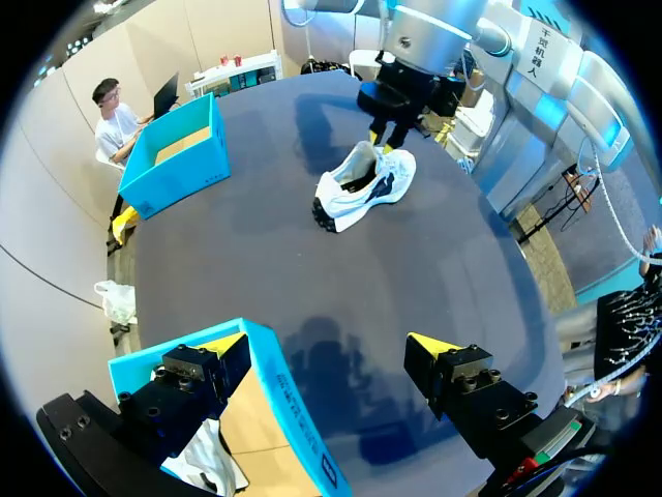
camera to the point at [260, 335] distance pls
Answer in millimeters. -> 276
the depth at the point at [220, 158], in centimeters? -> 45.8
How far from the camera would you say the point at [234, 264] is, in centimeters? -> 41.6
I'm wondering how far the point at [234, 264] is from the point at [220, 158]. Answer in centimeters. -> 27.1
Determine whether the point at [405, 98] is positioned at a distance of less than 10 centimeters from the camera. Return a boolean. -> false
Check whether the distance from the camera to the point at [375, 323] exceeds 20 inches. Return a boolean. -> false
